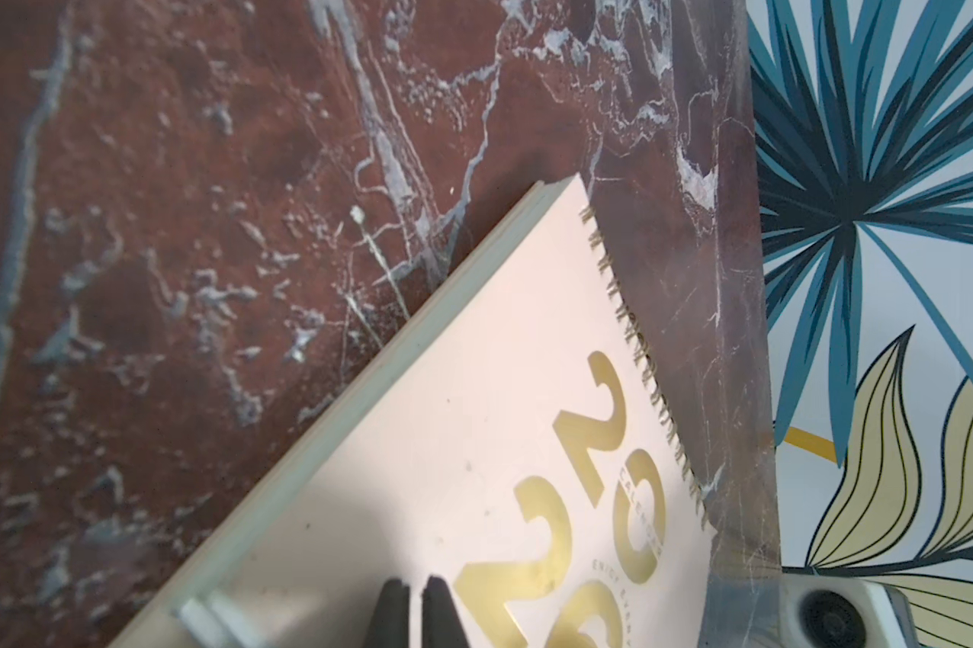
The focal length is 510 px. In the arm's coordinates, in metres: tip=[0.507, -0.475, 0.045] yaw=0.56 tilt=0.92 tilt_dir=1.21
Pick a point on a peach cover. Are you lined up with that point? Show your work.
Peach cover: pixel (473, 408)
Going straight down, the gripper lands at: (384, 585)
Offset right in the picture: about 0.027 m
Offset up in the picture: about 0.030 m
Picture right, in the arm's axes = (cos(yaw), sin(yaw)) = (cos(0.56), sin(0.56)) = (0.847, 0.531)
Picture up, in the arm's axes = (-sin(yaw), cos(yaw)) = (-0.531, 0.847)
Move = offset right * picture right + offset up * picture up = 0.027 * (0.847, 0.531) + 0.030 * (-0.531, 0.847) = (0.007, 0.040) m
Goal = tip + move = (0.507, -0.475) + (0.007, 0.040) = (0.514, -0.435) m
Length of the move = sqrt(0.007^2 + 0.040^2) = 0.041 m
Lined up (within 0.02 m)? 0.041 >= 0.02, so no
